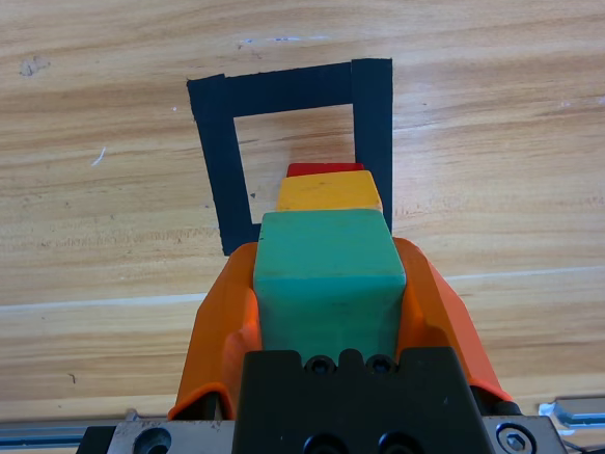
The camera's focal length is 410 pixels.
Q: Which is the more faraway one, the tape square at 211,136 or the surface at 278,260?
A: tape square at 211,136
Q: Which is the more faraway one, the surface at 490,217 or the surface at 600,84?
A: surface at 490,217
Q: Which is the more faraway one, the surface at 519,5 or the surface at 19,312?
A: surface at 19,312
